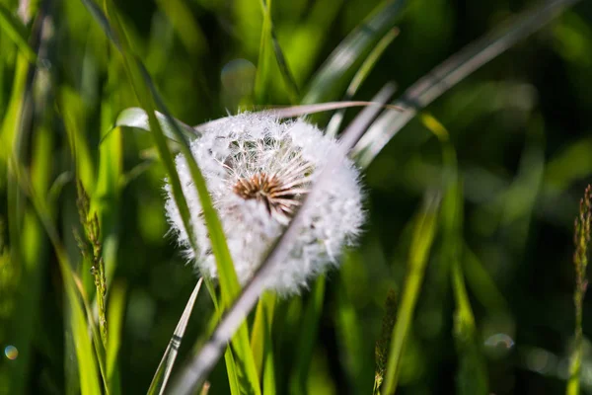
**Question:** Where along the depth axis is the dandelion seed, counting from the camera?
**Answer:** 0.218 m

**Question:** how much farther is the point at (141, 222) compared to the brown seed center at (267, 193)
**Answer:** 0.068 m

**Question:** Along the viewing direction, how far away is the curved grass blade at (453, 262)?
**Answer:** 0.223 m

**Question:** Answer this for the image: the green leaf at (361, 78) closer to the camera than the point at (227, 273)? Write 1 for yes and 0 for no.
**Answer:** 0

